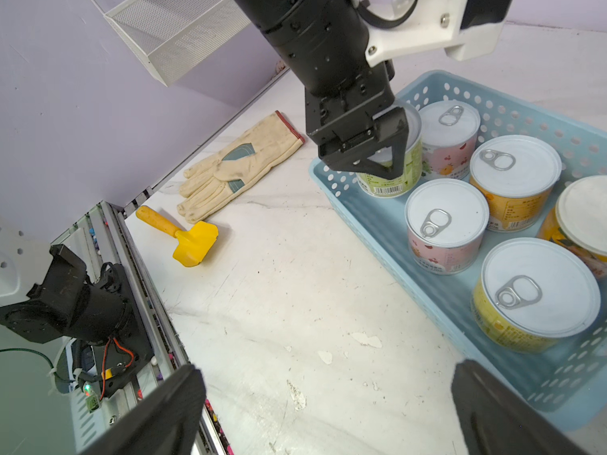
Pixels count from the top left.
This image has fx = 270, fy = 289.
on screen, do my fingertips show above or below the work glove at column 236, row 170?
The fingertips appear below the work glove at column 236, row 170 in the photo.
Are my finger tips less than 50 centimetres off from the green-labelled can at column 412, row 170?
Yes.
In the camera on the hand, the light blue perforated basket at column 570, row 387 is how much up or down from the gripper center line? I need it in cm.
7.5 centimetres down in the wrist view.
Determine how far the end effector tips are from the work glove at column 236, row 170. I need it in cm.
I'd put it at 43.1 centimetres.
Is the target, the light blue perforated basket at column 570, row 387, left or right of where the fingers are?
The light blue perforated basket at column 570, row 387? right.
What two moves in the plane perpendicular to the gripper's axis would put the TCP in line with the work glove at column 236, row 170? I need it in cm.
Shift 15.9 centimetres left and 4.8 centimetres down.
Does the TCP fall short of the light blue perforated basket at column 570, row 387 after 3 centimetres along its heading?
Yes.
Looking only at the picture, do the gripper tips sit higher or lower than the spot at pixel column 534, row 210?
In the picture, the gripper tips appear lower than the spot at pixel column 534, row 210.
